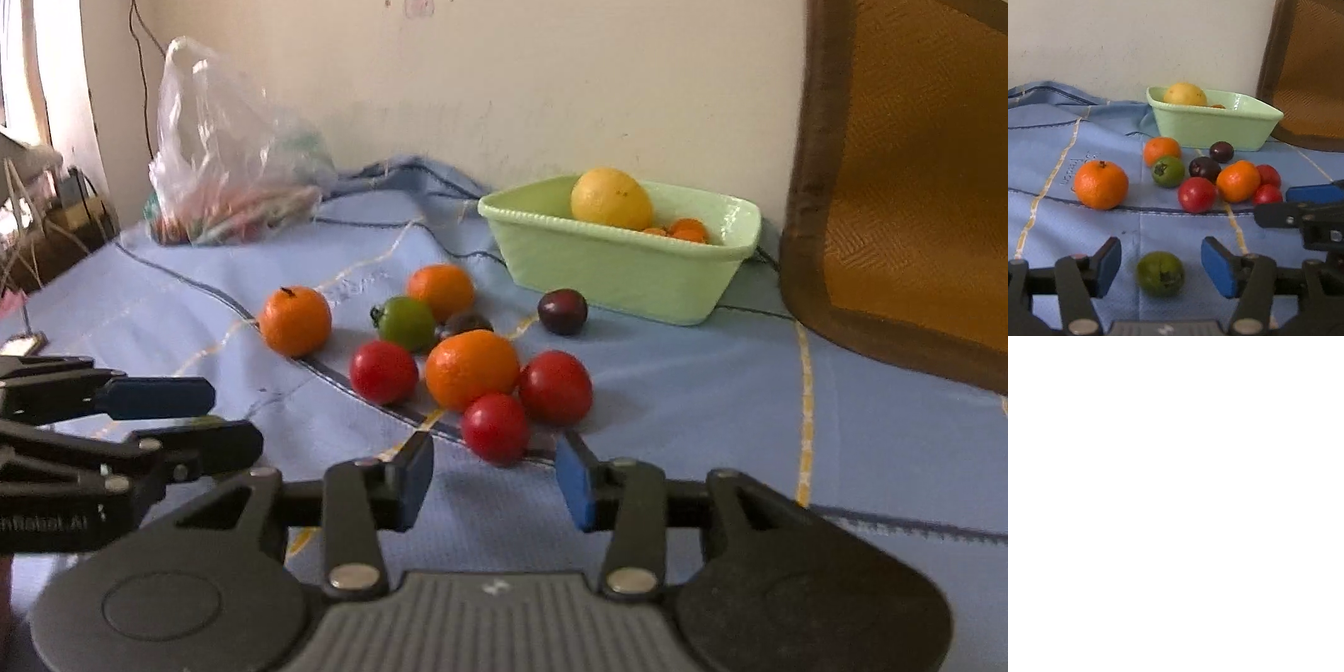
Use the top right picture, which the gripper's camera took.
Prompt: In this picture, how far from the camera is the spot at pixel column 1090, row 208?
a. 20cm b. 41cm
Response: a. 20cm

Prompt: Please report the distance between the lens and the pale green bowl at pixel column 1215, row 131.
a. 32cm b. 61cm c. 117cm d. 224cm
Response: a. 32cm

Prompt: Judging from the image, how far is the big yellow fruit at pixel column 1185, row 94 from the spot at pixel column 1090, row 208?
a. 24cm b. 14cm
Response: a. 24cm

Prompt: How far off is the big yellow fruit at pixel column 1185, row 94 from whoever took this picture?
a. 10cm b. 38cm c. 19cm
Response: b. 38cm

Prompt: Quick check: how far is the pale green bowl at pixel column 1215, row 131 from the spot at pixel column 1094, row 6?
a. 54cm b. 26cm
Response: b. 26cm

